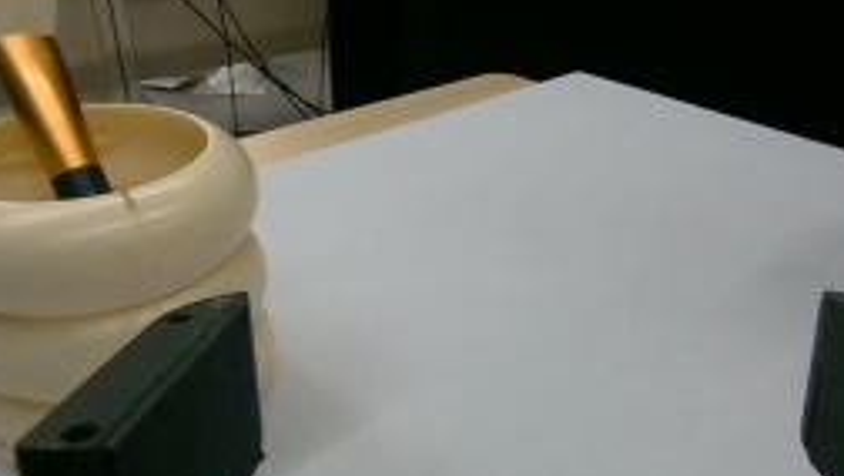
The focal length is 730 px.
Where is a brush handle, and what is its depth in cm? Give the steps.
Position in the image: (25, 55)
Edges: (23, 129), (77, 102)
Size in the image = √((77 - 23)² + (129 - 102)²) = 60 px
Real size ≈ 1.8 cm
Depth = focal length · real size / size in the image = 730 · 1.8 / 60 = 21.9 cm
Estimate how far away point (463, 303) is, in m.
0.342
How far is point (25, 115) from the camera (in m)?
0.227
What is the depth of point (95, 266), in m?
0.191
